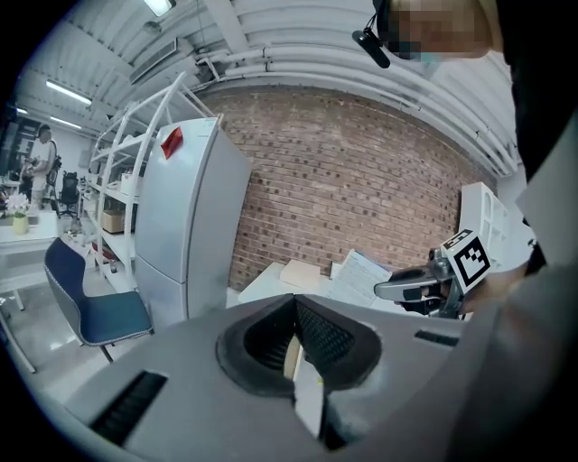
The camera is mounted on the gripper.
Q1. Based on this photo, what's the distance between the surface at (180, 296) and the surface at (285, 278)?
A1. Approx. 59.9 cm

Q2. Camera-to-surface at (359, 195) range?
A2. Approx. 101.0 cm

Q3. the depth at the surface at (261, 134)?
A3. Approx. 108.6 cm

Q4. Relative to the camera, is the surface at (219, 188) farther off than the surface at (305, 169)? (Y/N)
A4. N

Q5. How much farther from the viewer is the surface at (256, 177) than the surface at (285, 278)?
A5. Approx. 31.5 cm

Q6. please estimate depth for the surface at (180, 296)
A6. Approx. 55.5 cm

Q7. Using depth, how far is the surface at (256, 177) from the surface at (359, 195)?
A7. Approx. 86.5 cm

